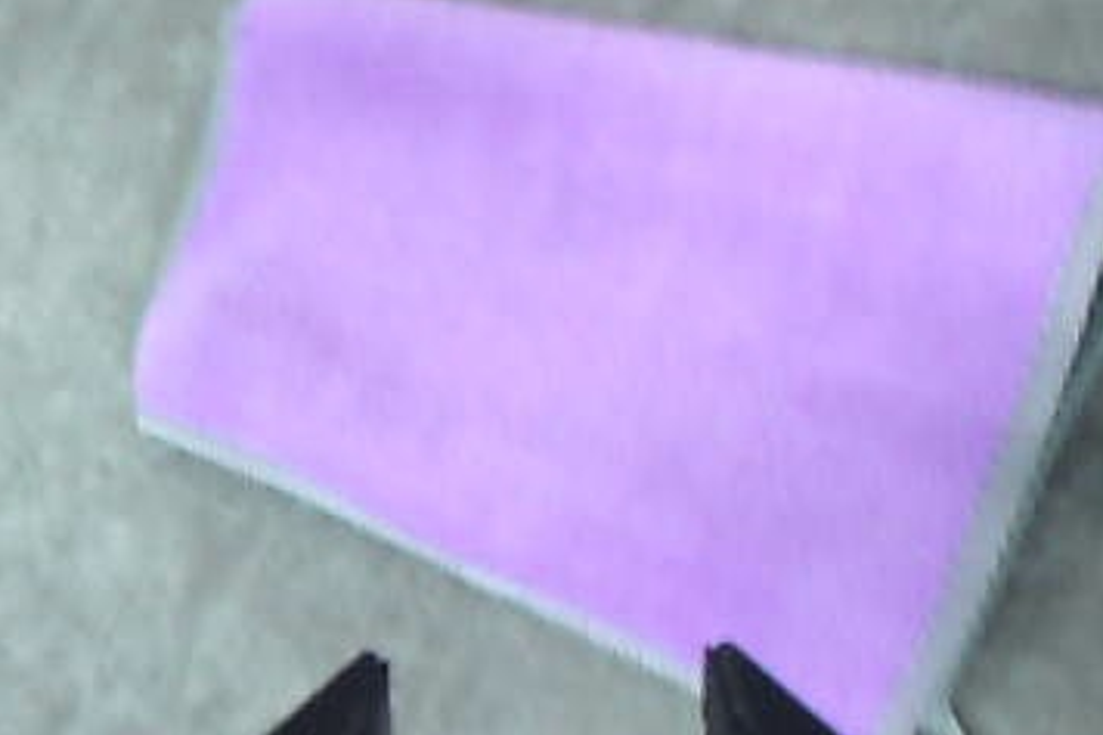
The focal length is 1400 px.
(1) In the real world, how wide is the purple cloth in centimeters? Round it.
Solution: Just about 12 centimeters.
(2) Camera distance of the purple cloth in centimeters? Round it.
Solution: Looks like 28 centimeters.
